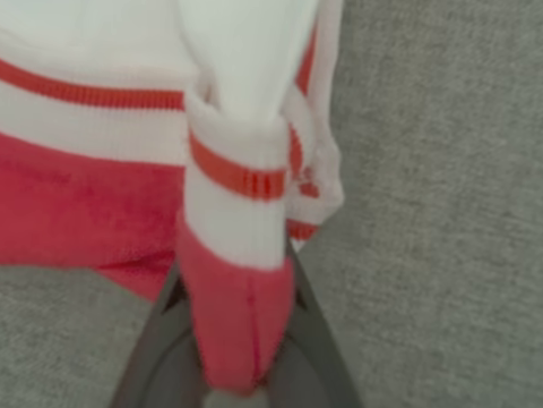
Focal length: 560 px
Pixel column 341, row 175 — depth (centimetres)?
10.6
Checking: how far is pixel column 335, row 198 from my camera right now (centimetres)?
10.4
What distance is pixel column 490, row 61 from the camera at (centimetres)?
10.8
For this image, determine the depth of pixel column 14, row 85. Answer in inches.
4.0
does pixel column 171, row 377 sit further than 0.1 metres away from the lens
No
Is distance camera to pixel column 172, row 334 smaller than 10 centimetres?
Yes
